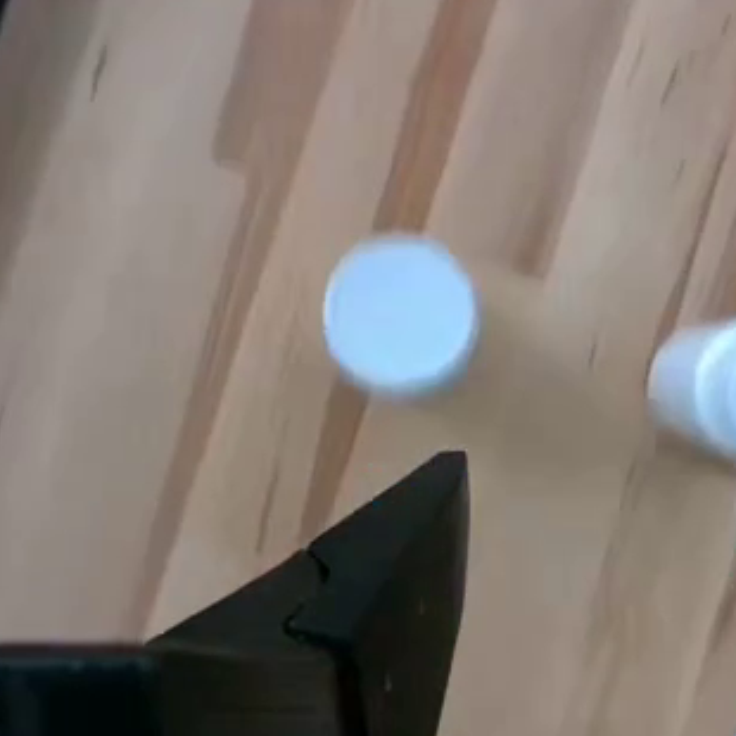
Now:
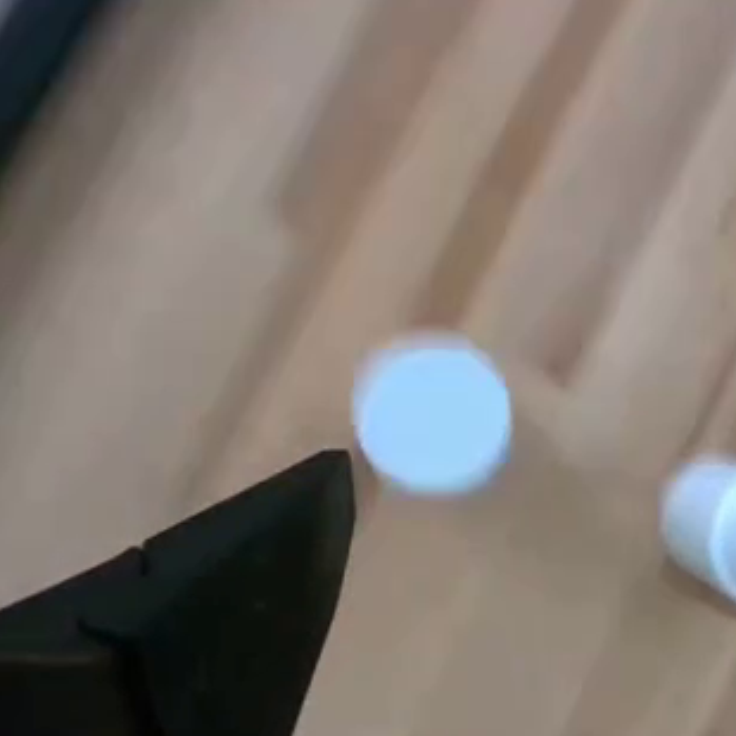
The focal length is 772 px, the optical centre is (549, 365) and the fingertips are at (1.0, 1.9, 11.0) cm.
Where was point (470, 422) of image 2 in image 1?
[439, 322]
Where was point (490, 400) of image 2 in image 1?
[455, 296]
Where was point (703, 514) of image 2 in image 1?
[685, 377]
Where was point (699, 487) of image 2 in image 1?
[679, 357]
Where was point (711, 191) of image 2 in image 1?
[651, 65]
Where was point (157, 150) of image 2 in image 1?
[87, 107]
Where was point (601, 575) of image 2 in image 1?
[599, 460]
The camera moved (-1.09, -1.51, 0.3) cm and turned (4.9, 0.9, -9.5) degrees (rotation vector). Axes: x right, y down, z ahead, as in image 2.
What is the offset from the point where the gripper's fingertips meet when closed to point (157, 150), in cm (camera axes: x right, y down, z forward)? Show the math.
In image 1: (87, 107)
Lens distortion: small
With the camera's turn undone = (87, 107) rotated by (-4.9, -0.9, 9.5) degrees = (127, 105)
Parallax in y = 105 − 150 = -45 px
Pixels from centre = 105 − 365 = -260 px
Depth = (focal length × move down − pixels from centre × move ahead) / parallax = (772 × (-1.51) − (-260) × 0.3) / (-45) = (-1165.72 − (-78)) / (-45) = -1087.72 / (-45) = 24.2 cm
Right of the camera = (x − centre x) × depth / focal length = (157 − 549) × 24.2 / 772 = -12.3 cm
Down from the camera = (y − centre y) × depth / focal length = (150 − 365) × 24.2 / 772 = -6.7 cm
Offset = (right, down, depth) − fingertips = (-12.3, -6.7, 24.2) − (1.0, 1.9, 11.0) = (-13.3, -8.6, 13.2) cm
Between the fingers? no
